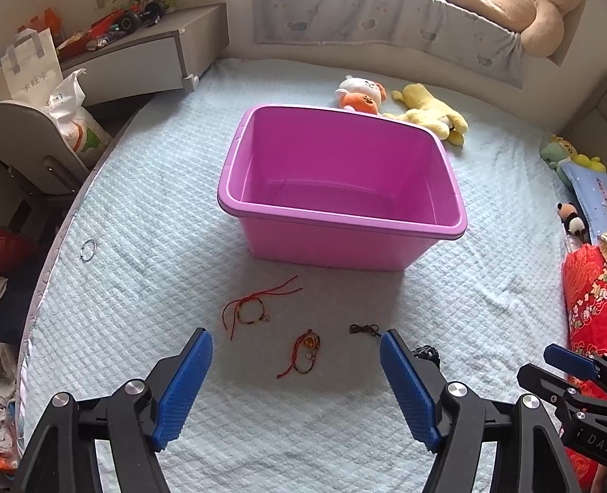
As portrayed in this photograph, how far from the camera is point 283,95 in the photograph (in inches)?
31.50

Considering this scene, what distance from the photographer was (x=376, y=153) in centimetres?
53.3

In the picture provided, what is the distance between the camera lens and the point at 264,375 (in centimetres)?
41.1

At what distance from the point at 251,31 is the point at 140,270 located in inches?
39.30

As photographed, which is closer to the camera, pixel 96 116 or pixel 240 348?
pixel 240 348

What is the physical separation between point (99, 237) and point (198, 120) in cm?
43.3

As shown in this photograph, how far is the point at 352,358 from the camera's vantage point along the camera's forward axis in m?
0.434

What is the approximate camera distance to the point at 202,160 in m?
0.631

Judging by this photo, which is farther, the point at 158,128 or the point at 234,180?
the point at 158,128

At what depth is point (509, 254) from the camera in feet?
1.860

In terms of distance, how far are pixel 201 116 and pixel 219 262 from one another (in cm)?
49.2

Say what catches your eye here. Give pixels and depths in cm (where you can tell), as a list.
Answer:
- red string bracelet (251, 308)
- dark cord necklace (364, 329)
- purple tub (343, 224): 34.3 cm
- red cloth (592, 302)
- small ring (88, 249)

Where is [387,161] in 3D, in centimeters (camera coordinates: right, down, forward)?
(17.5, -17.7, 54.4)

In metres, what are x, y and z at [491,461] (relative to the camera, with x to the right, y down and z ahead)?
(0.377, 0.413, 0.325)

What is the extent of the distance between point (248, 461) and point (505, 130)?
1360 millimetres

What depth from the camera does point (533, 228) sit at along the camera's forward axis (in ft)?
2.046

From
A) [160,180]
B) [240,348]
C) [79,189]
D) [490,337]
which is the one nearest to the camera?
[240,348]

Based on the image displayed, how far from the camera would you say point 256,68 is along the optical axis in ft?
2.924
